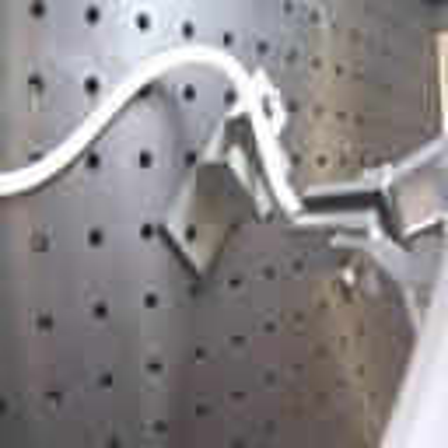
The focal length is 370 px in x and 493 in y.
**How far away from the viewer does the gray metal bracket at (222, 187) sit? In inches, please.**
6.9

